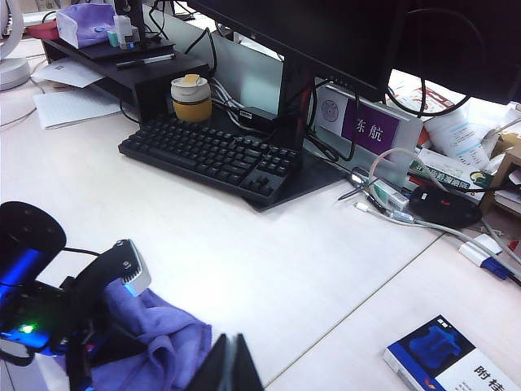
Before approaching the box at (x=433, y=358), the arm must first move 0.199 meters right and 0.305 meters down.
